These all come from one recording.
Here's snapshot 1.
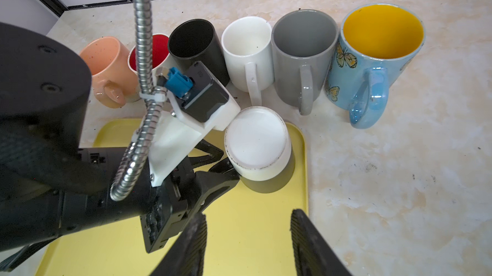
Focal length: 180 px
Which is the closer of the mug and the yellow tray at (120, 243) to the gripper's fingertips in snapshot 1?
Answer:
The mug
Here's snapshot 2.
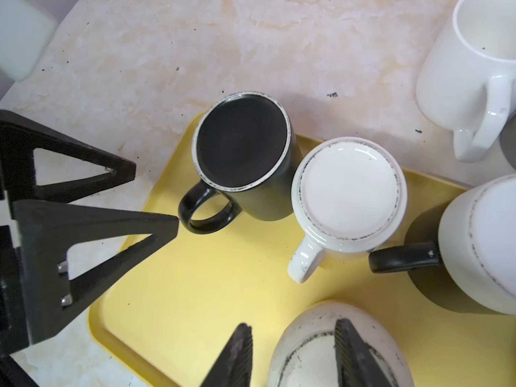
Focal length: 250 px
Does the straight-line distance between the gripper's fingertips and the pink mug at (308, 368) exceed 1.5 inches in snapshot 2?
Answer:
Yes
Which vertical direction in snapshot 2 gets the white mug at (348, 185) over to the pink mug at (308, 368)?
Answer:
Down
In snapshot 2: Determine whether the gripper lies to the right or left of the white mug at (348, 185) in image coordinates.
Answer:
Left
